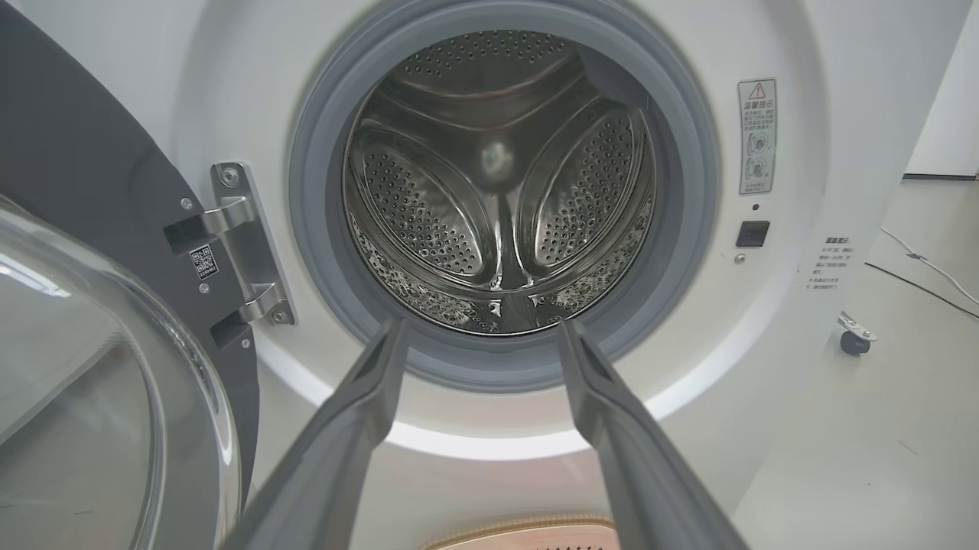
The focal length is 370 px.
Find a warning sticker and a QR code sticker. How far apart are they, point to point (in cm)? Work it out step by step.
Warning sticker: pixel (757, 135), depth: about 22.4 cm
QR code sticker: pixel (204, 261), depth: about 23.7 cm
Difference in the image plane: about 35.8 cm
Depth difference = 23.7 - 22.4 = 1.3 cm
Distance = sqrt(difference in the image plane^2 + depth difference^2) = sqrt(35.8^2 + 1.3^2) = 35.8 cm
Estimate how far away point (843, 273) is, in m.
0.257
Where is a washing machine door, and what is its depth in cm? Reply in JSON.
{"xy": [76, 191], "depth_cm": 15.2}
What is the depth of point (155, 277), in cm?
20.3
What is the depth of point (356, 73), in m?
0.232
